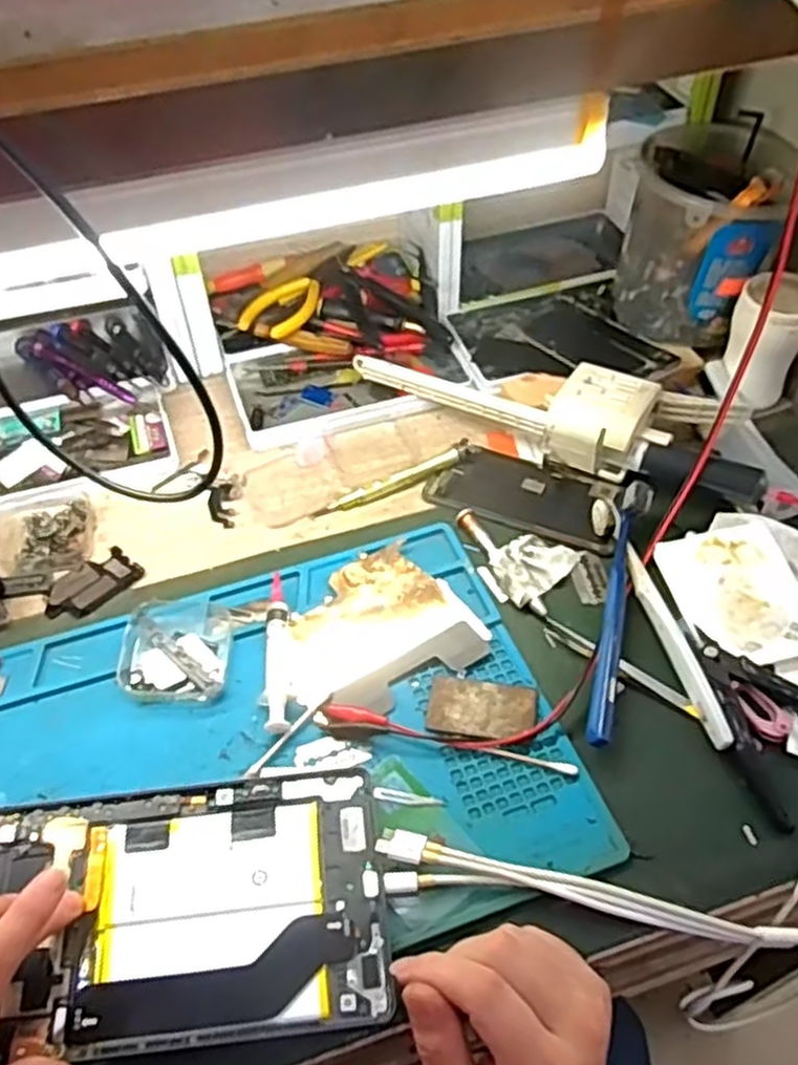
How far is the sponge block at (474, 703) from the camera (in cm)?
47.3
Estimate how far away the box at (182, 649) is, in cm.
50.0
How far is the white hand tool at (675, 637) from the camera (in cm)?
48.8
